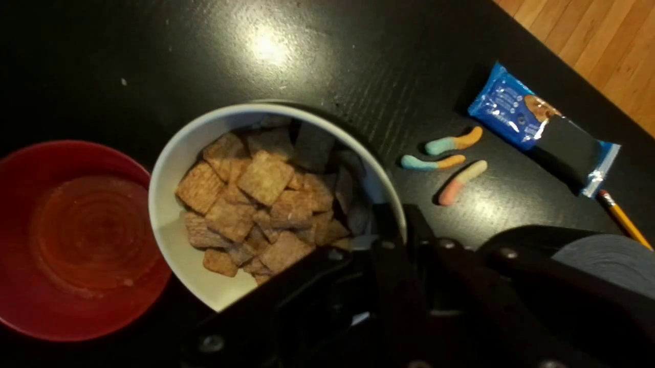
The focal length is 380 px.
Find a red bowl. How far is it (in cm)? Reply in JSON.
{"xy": [87, 240], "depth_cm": 27.1}
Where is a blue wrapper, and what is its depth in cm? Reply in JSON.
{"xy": [521, 113], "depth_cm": 32.3}
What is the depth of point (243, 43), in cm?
29.4
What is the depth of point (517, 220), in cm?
33.8
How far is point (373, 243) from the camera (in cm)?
13.1
